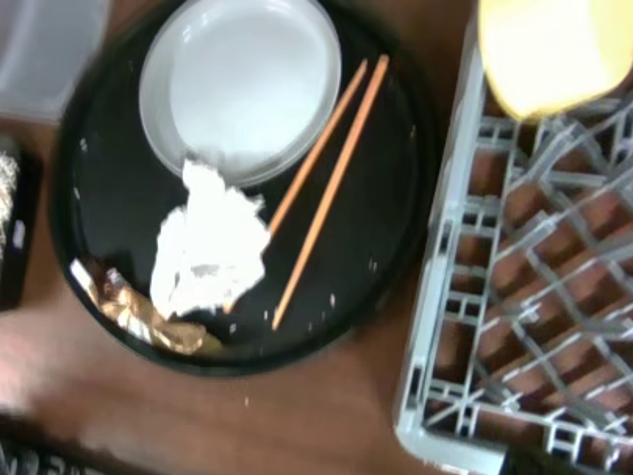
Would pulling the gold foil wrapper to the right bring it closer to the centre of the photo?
Yes
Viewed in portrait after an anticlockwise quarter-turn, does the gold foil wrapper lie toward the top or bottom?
Bottom
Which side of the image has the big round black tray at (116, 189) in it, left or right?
Left
